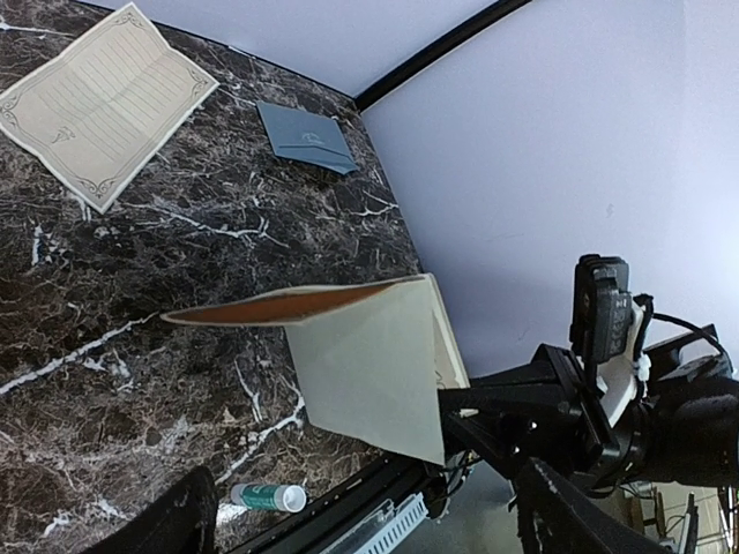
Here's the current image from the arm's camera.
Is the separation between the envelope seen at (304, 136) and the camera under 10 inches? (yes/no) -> No
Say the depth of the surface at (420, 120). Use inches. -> 34.4 inches
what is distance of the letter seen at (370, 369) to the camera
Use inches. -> 9.1 inches
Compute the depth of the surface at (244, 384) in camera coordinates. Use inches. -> 15.6 inches
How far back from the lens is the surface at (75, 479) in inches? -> 9.1 inches
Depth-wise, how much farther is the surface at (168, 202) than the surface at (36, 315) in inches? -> 5.9 inches
